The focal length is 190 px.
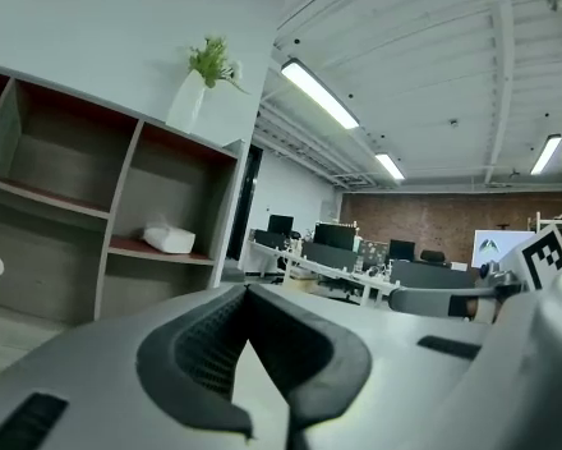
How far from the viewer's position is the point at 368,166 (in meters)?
3.99

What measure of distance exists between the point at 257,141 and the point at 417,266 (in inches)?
124.58

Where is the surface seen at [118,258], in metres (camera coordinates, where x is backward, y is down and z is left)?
(-0.386, 0.102, 0.404)

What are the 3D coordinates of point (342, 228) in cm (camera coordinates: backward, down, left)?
(-244.0, 4.9, -77.7)

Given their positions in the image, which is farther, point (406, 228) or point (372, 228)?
point (372, 228)

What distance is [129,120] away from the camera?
28.5 cm

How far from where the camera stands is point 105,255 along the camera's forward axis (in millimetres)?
277

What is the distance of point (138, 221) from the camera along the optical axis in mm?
414

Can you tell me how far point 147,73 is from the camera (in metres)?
0.35

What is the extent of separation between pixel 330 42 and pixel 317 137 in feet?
5.87

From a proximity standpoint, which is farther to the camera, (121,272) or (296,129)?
(296,129)

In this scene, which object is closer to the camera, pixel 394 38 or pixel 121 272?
pixel 121 272

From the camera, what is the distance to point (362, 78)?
1.74m

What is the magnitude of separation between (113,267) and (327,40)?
2.23m

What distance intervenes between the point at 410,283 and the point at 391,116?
2086 millimetres

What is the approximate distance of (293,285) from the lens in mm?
2856

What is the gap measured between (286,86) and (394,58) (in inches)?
46.91

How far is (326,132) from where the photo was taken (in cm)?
295.8

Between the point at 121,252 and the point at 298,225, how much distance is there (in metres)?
4.11

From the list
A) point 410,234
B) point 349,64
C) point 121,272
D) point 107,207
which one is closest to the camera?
point 107,207

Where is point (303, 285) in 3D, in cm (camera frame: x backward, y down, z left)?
(-290.4, 90.5, -34.2)

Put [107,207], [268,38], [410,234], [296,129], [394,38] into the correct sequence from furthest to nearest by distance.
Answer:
1. [410,234]
2. [296,129]
3. [394,38]
4. [268,38]
5. [107,207]

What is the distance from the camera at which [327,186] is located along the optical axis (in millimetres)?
4911
